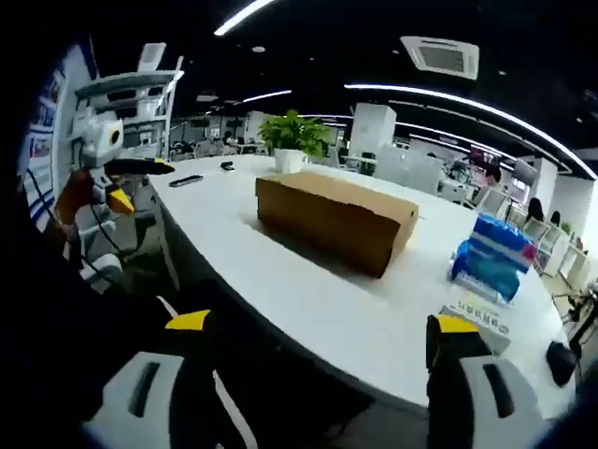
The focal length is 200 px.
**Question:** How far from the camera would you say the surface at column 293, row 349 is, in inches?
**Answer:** It's roughly 7 inches from the lens.

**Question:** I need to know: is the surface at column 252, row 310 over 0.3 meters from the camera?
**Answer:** no

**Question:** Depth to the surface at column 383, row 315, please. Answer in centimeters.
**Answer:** Looks like 21 centimeters.

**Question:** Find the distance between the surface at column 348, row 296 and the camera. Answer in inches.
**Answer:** Roughly 9 inches.

